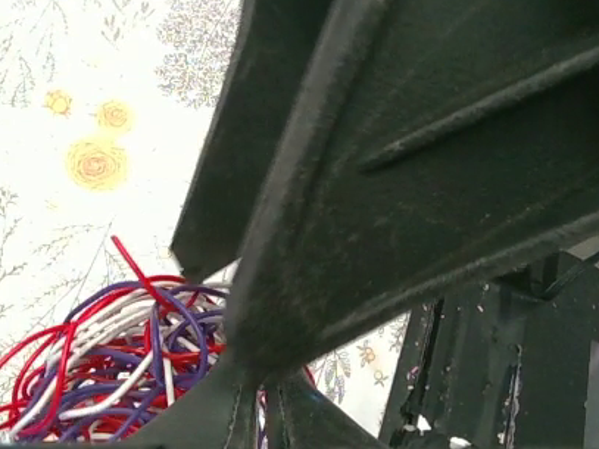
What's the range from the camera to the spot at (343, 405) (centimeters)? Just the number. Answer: 9.3
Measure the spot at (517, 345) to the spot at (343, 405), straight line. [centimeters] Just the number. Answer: 35.5
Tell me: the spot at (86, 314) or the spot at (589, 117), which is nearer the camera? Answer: spot at (589, 117)
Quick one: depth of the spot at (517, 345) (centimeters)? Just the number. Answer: 41.1
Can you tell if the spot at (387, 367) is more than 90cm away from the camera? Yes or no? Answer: no
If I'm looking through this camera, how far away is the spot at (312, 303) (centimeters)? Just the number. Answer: 8.3
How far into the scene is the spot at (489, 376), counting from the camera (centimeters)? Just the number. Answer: 39.4
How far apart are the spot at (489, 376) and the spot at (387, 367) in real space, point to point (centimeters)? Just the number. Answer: 7.6
